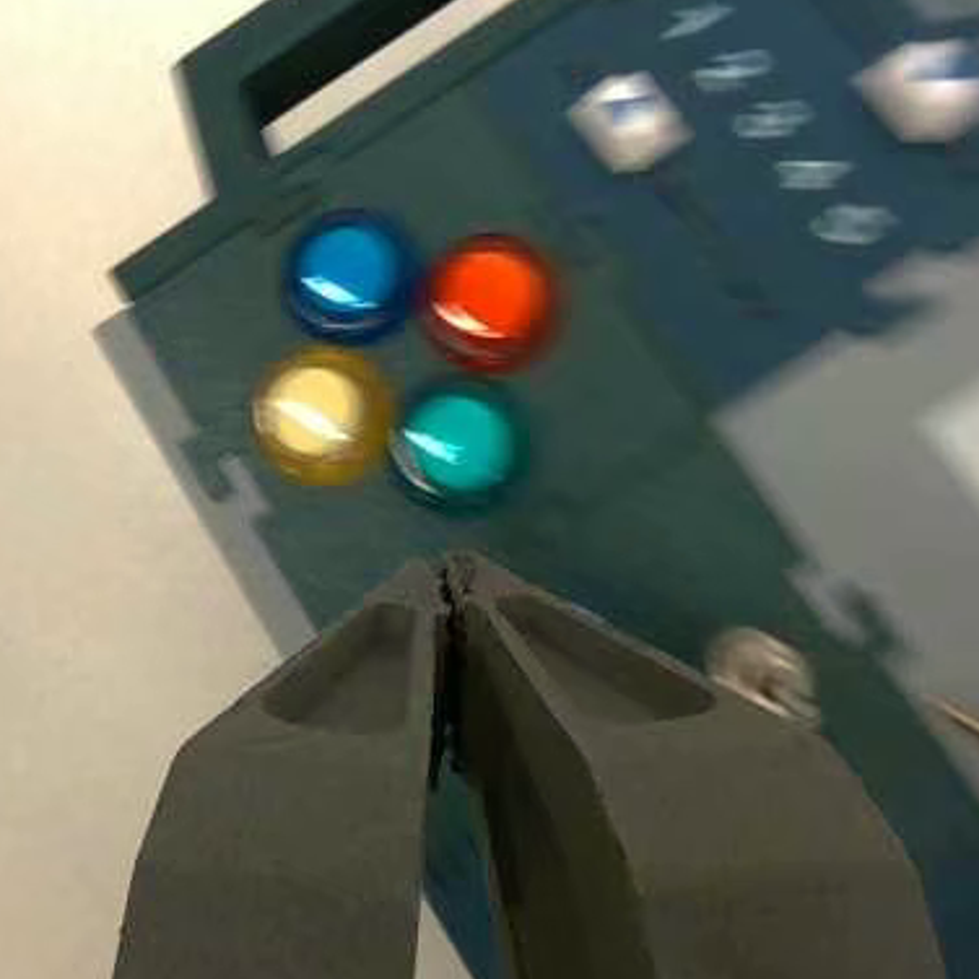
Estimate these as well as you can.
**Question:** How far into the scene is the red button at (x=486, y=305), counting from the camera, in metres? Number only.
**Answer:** 0.245

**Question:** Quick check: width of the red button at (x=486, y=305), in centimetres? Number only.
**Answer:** 2.8

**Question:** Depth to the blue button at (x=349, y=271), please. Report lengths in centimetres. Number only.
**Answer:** 25.1

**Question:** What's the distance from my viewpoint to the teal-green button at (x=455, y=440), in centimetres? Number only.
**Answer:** 24.1

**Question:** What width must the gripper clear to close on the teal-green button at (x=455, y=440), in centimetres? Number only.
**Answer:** 2.8

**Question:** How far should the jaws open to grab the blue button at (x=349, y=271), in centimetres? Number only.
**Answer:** 2.9

